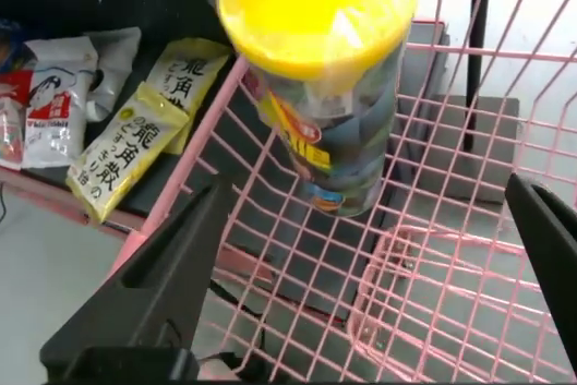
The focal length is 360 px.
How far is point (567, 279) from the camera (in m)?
0.086
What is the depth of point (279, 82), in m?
0.122
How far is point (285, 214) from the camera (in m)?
0.455
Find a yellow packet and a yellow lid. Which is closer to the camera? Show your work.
Yellow packet: pixel (148, 120), depth: about 52.9 cm
Yellow lid: pixel (311, 39), depth: about 11.1 cm
Compare the depths: 11.1 < 52.9
Answer: yellow lid
